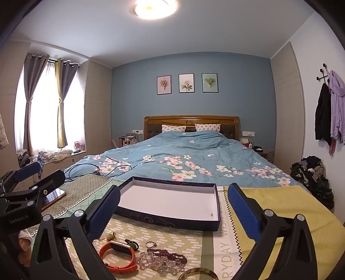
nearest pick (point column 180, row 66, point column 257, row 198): point column 257, row 198
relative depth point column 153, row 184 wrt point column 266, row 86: -1.48 meters
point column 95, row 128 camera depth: 2.40 meters
